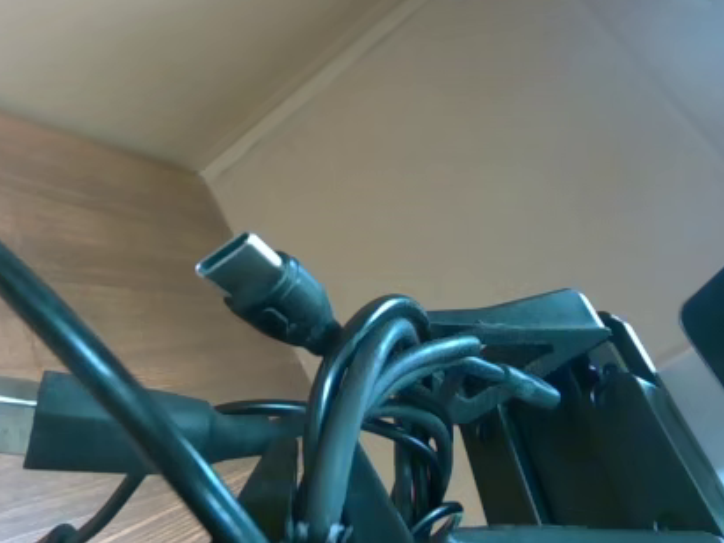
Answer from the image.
1. is pixel [445, 134] closer than 84 in to the camera
yes
2. is pixel [559, 512] closer than 6 in to the camera
no
3. is pixel [654, 522] closer than 10 in to the camera
yes
4. is pixel [557, 72] closer than 20 in to the camera
no
5. is pixel [680, 55] closer than 20 in to the camera
no
6. is pixel [659, 252] closer than 73 in to the camera
yes
